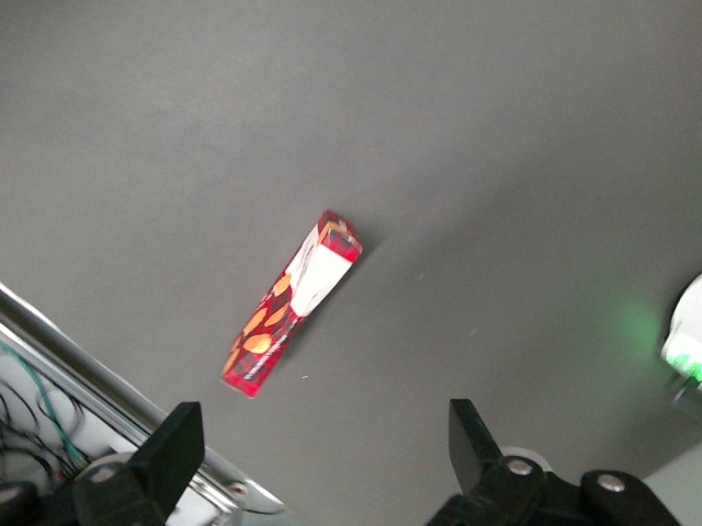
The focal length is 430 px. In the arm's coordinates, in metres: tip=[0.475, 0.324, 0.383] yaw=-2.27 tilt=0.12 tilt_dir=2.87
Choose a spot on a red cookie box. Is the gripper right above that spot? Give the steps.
Red cookie box: pixel (291, 304)
Going straight down, the gripper lands at: (326, 244)
Offset right in the picture ≈ -0.039 m
Offset up in the picture ≈ -0.063 m
Picture right, in the arm's axes = (cos(yaw), sin(yaw)) = (cos(-2.27), sin(-2.27)) = (-0.644, -0.765)
Picture up, in the arm's axes = (-sin(yaw), cos(yaw)) = (0.765, -0.644)
Move = offset right × picture right + offset up × picture up = -0.039 × (-0.644, -0.765) + (-0.063) × (0.765, -0.644) = (-0.023, 0.070) m
Target = tip + move = (0.475, 0.324) + (-0.023, 0.070) = (0.452, 0.394) m
Length of the move = √((-0.023)² + 0.070²) = 0.074 m
Lined up (within 0.02 m)? 0.074 ≥ 0.02, so no
